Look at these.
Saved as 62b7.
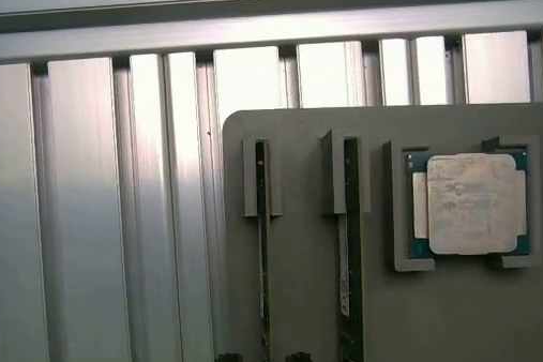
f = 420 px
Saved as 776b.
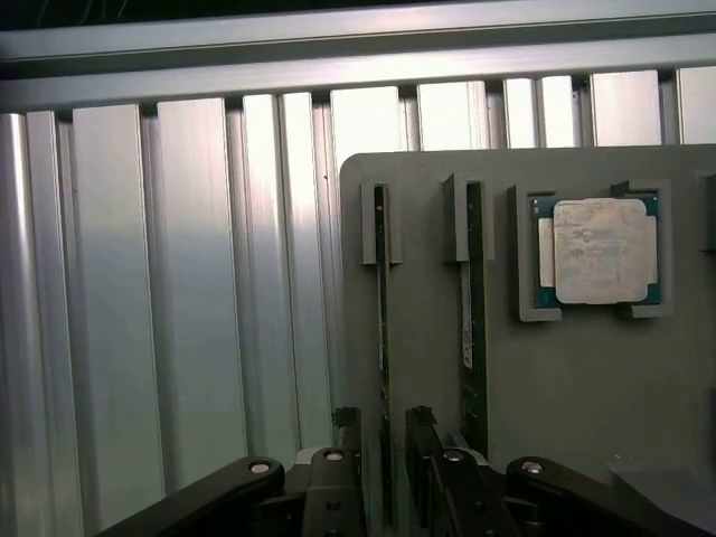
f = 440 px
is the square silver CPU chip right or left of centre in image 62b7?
right

